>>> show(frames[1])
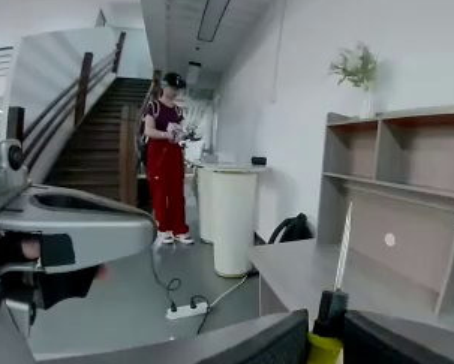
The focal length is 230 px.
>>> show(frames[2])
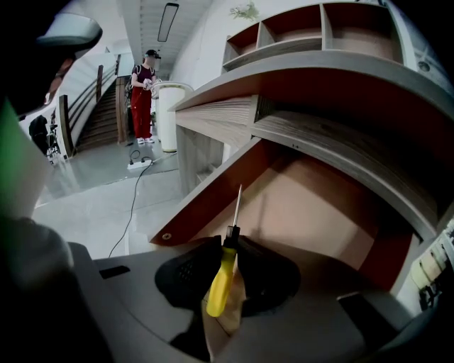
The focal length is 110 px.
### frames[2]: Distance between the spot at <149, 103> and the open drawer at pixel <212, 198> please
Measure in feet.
approximately 7.7 feet

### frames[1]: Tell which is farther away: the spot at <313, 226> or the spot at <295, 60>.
the spot at <295, 60>

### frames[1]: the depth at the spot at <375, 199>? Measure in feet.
approximately 2.5 feet

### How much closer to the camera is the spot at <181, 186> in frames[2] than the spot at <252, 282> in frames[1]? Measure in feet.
2.2 feet

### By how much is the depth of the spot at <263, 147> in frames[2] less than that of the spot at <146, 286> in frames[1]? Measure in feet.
4.4 feet

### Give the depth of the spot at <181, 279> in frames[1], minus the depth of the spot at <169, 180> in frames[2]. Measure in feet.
2.7 feet

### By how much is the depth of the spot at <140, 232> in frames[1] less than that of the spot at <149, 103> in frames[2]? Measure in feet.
3.9 feet

